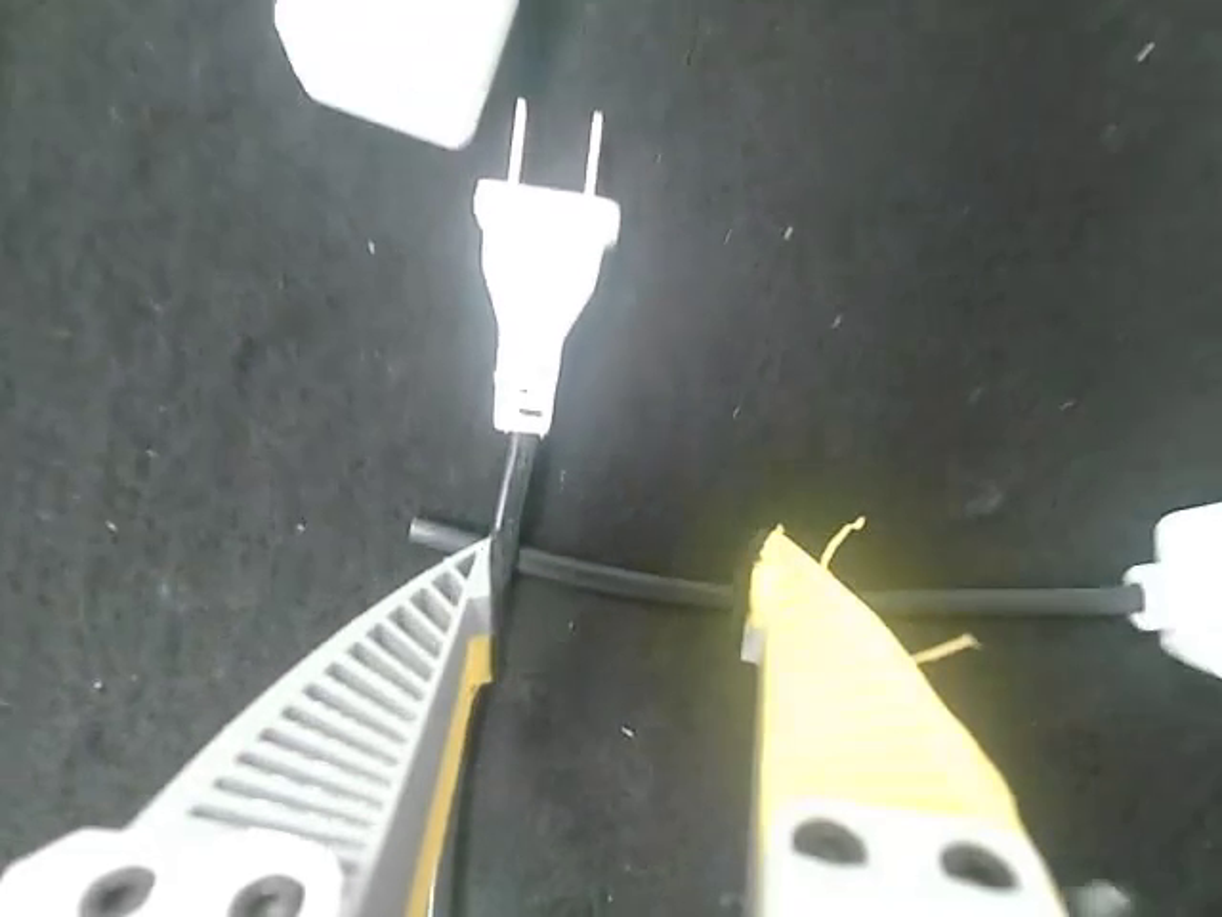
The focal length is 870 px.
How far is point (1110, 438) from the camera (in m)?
0.17
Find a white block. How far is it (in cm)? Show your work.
Position in the image: (403, 58)
Edges: (296, 75), (493, 75)
Span in pixels = 493 - 296 = 197 px
Actual span ≈ 3.2 cm
Depth = focal length × actual span / span in pixels = 870 × 3.2 / 197 = 14.1 cm
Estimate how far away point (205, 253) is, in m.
0.15
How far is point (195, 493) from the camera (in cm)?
15.4
